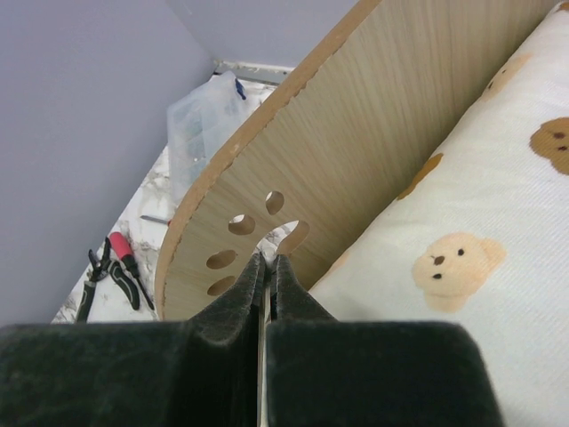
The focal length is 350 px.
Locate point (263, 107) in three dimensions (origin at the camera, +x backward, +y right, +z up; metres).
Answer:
(-0.178, -0.012, 0.056)

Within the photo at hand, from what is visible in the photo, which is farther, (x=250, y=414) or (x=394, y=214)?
(x=394, y=214)

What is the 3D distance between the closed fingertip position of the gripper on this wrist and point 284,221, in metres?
0.066

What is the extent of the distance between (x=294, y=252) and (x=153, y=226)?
391mm

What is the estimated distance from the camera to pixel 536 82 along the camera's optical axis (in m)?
0.192

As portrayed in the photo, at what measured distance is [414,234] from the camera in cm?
17.0

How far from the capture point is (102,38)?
1.762 feet

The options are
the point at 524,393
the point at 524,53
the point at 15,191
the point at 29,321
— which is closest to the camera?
the point at 524,393

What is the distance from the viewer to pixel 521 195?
155mm

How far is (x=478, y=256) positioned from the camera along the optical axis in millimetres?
148

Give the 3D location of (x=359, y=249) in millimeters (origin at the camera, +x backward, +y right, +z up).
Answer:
(-184, 38, -18)

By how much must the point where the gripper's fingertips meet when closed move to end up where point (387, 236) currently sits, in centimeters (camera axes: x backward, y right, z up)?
(-2.9, 5.7, 0.9)

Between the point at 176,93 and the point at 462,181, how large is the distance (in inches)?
23.98

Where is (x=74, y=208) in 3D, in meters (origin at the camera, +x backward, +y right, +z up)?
(-0.585, -0.361, 0.013)

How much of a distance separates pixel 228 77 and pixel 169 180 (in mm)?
195

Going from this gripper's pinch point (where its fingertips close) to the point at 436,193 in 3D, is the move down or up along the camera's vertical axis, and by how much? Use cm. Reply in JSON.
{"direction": "up", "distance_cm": 3.1}

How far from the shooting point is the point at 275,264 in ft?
0.422

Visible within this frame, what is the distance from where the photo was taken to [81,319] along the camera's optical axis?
21.24 inches

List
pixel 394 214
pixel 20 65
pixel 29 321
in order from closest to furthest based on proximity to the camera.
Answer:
pixel 394 214 → pixel 20 65 → pixel 29 321

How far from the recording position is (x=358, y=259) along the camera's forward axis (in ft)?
0.590

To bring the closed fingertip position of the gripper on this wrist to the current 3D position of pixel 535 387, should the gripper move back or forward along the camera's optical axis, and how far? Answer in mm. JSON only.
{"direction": "back", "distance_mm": 29}

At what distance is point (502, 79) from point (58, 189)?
24.10 inches

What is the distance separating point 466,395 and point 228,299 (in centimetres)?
7.2

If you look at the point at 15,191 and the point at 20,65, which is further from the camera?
the point at 15,191

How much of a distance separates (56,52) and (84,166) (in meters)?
0.173

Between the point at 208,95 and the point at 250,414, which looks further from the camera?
the point at 208,95

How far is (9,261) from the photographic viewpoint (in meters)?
0.537
